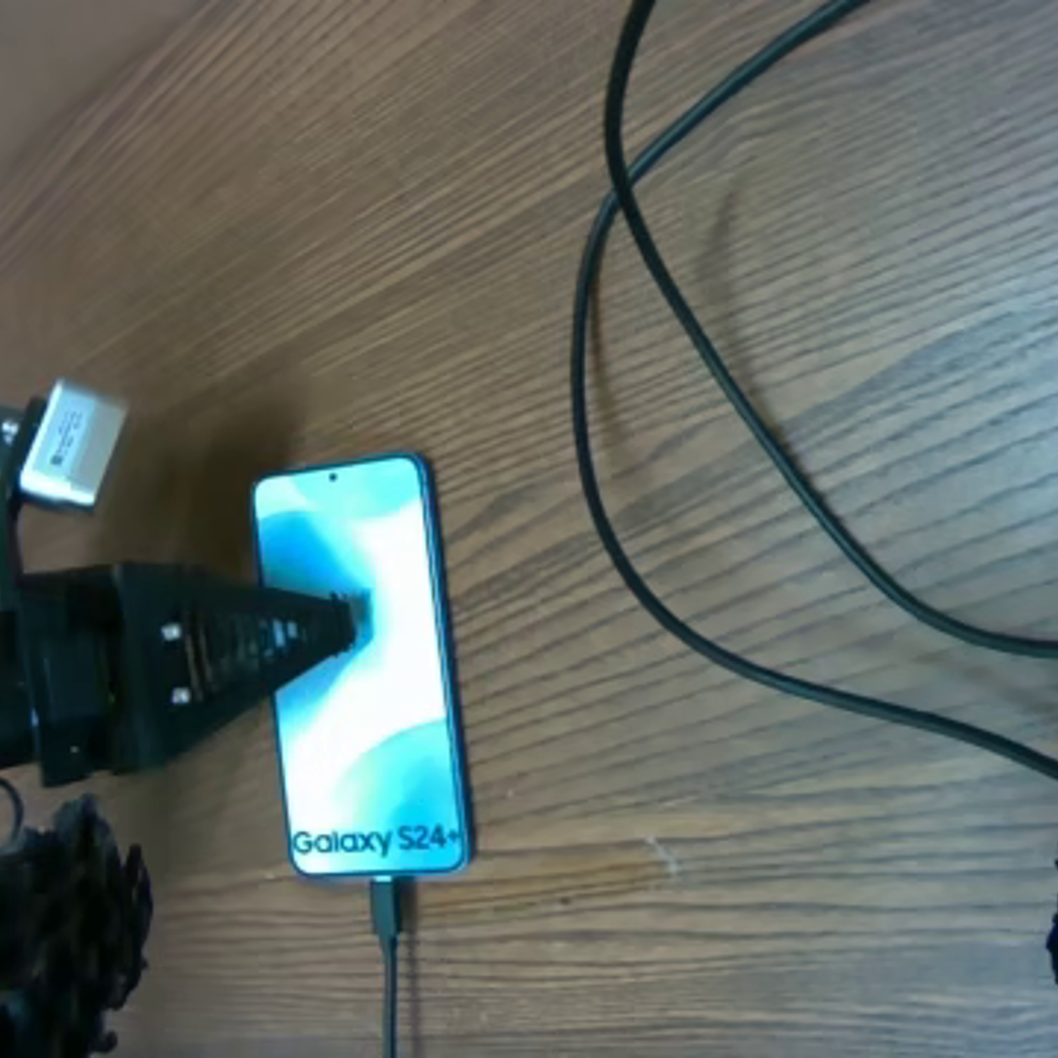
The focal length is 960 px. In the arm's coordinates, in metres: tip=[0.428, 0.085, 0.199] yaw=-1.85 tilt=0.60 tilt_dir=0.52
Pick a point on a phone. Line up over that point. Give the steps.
Phone: at (377, 806)
Spot straight below the gripper: (938, 631)
Offset right in the image ≈ -0.207 m
Offset up in the image ≈ -0.082 m
Image right, in the arm's axes = (cos(yaw), sin(yaw)) = (cos(-1.85), sin(-1.85)) = (-0.276, -0.961)
Image up, in the arm's axes = (-sin(yaw), cos(yaw)) = (0.961, -0.276)
Move = offset right * image right + offset up * image up = -0.207 * (-0.276, -0.961) + (-0.082) * (0.961, -0.276) = (-0.022, 0.222) m
Target = tip + move = (0.428, 0.085) + (-0.022, 0.222) = (0.406, 0.307) m
Distance to move = sqrt((-0.022)^2 + 0.222^2) = 0.223 m
Lined up already (within 0.02 m)? 0.223 >= 0.02, so no
